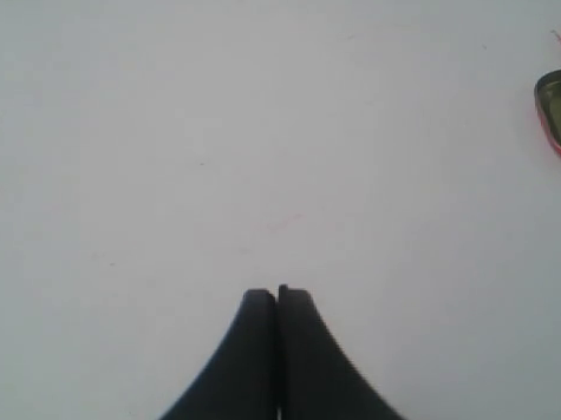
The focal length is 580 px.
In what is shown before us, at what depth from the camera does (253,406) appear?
0.077 metres

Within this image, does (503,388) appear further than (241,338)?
Yes

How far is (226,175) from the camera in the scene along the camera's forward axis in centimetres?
31.9

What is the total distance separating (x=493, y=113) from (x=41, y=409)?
0.915 feet

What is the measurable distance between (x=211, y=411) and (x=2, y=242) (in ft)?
0.842

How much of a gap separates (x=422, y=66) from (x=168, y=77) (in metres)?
0.169

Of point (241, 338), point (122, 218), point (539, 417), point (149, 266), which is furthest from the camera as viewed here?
point (122, 218)

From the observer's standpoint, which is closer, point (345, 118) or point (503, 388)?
point (503, 388)

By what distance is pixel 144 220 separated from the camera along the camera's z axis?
11.82 inches

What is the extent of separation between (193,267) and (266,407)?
205mm

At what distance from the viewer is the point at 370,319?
0.837 ft

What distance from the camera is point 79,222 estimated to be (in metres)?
0.301

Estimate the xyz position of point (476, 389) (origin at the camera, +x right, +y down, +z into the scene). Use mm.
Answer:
(75, 69, 232)

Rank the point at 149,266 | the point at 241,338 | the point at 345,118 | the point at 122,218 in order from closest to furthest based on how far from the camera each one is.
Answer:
the point at 241,338 → the point at 149,266 → the point at 122,218 → the point at 345,118

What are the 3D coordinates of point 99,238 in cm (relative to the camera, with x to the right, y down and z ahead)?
(-9.1, 1.4, 29.3)

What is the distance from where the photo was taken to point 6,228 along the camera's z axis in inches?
11.85

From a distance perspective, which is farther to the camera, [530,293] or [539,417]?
[530,293]

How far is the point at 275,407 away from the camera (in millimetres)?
93

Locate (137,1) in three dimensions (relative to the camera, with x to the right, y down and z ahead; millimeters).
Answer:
(-116, -169, 462)

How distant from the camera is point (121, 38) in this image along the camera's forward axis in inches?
16.68

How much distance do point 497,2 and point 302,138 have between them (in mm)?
205

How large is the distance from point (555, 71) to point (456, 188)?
11.3 centimetres

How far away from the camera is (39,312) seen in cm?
26.6
